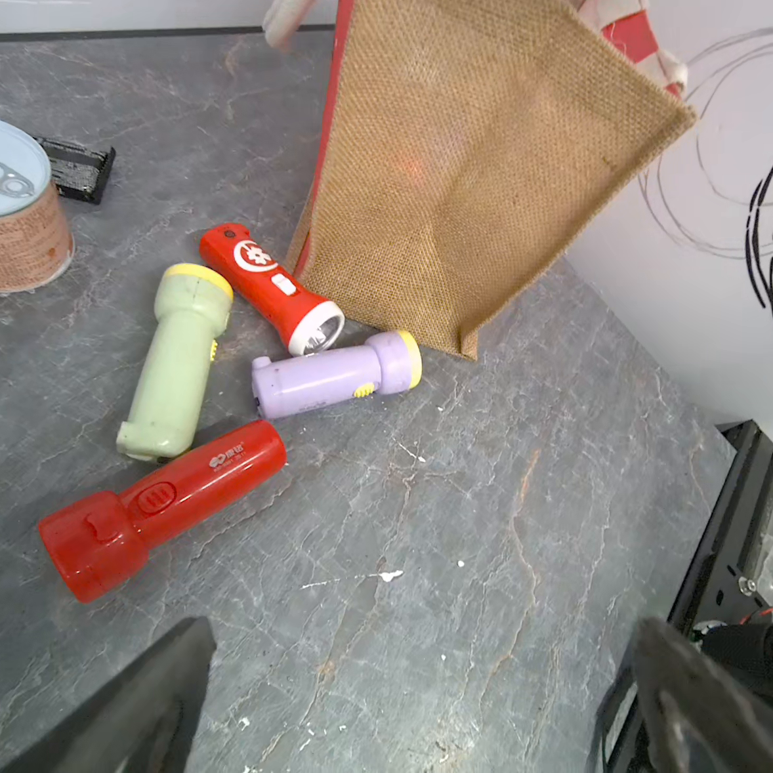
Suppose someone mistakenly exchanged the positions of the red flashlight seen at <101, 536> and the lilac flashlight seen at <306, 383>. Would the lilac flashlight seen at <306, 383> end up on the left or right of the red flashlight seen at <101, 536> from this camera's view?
left
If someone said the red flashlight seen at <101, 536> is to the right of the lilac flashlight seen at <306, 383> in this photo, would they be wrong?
yes
